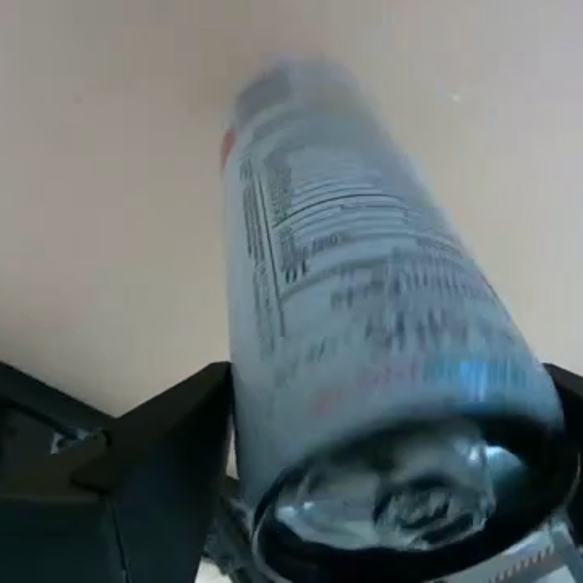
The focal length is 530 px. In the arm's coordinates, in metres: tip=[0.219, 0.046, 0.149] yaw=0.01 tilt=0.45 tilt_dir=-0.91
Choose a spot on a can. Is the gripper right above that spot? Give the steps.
Can: at (407, 455)
Where the gripper would land: (383, 387)
Offset right in the image: about -0.008 m, after correcting for the viewing angle (in raw pixels, the point is right of the landing spot)
Offset up in the image: about 0.021 m, after correcting for the viewing angle (in raw pixels, the point is below the landing spot)
Image right, in the arm's axes = (cos(yaw), sin(yaw)) = (cos(0.01), sin(0.01)) = (1.000, 0.010)
Image up, in the arm's axes = (-sin(yaw), cos(yaw)) = (-0.010, 1.000)
Move = offset right * image right + offset up * image up = -0.008 * (1.000, 0.010) + 0.021 * (-0.010, 1.000) = (-0.008, 0.021) m
Goal = tip + move = (0.219, 0.046) + (-0.008, 0.021) = (0.211, 0.067) m
Distance to move = sqrt((-0.008)^2 + 0.021^2) = 0.022 m
Lined up (within 0.02 m)? 0.022 >= 0.02, so no
